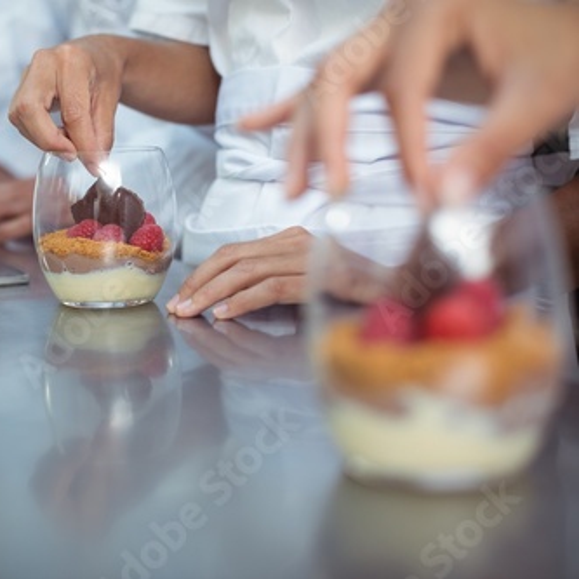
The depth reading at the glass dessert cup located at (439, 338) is 619 millimetres.
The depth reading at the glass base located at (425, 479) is 657 millimetres.
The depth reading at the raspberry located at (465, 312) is 616 millimetres.
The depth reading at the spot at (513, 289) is 643 millimetres.
